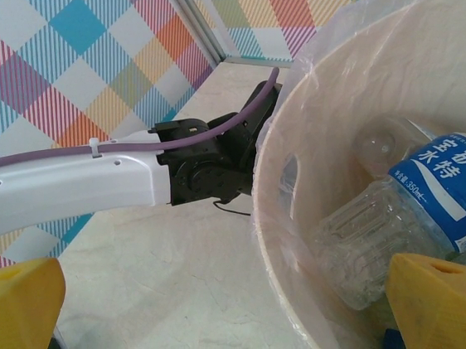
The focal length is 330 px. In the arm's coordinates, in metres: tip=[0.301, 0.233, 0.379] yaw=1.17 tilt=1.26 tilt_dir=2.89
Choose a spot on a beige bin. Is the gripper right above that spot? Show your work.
Beige bin: at (404, 50)
Where the gripper would land: (293, 332)
Error right in the picture ~ 0.109 m
Error up in the picture ~ 0.183 m
Picture right, in the arm's axes = (cos(yaw), sin(yaw)) = (cos(1.17), sin(1.17)) = (0.390, 0.921)
Picture up, in the arm's axes = (-sin(yaw), cos(yaw)) = (-0.921, 0.390)
Move = error right * picture right + error up * picture up = 0.109 * (0.390, 0.921) + 0.183 * (-0.921, 0.390) = (-0.126, 0.172) m
Goal = tip + move = (0.301, 0.233) + (-0.126, 0.172) = (0.175, 0.405) m
Length of the move = sqrt((-0.126)**2 + 0.172**2) = 0.213 m
Lined up (within 0.02 m)? 0.213 >= 0.02, so no
